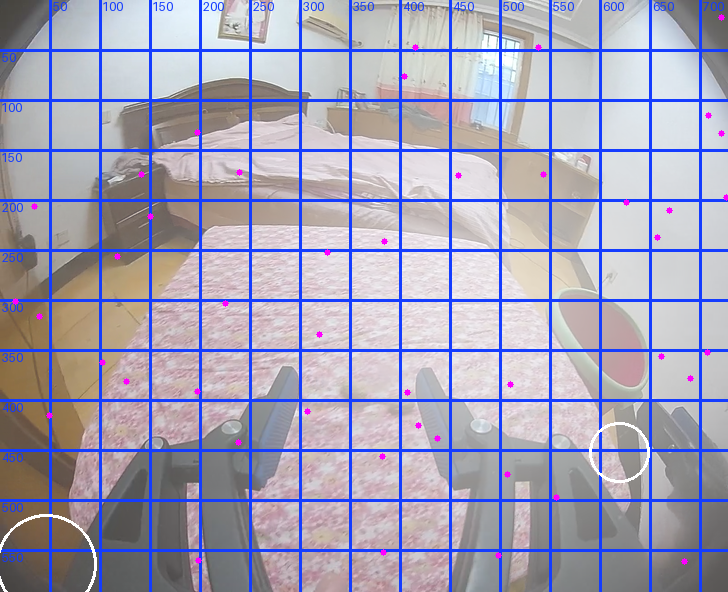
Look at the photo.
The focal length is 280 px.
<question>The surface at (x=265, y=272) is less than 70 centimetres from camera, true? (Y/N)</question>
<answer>Y.</answer>
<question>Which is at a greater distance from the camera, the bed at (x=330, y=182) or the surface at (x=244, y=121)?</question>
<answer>The surface at (x=244, y=121).</answer>
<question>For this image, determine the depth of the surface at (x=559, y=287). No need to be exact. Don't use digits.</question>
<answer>One hundred sixty-one centimetres.</answer>
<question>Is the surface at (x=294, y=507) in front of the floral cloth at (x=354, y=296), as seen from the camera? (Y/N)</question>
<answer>Y.</answer>
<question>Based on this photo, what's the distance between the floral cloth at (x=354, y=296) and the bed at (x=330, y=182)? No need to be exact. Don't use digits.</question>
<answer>Seventy-seven centimetres.</answer>
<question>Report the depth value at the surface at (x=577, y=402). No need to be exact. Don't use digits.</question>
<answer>Twenty-four centimetres.</answer>
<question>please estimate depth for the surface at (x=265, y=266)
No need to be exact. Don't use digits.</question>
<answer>Forty centimetres.</answer>
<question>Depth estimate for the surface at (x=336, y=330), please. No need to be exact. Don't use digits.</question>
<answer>Thirty-one centimetres.</answer>
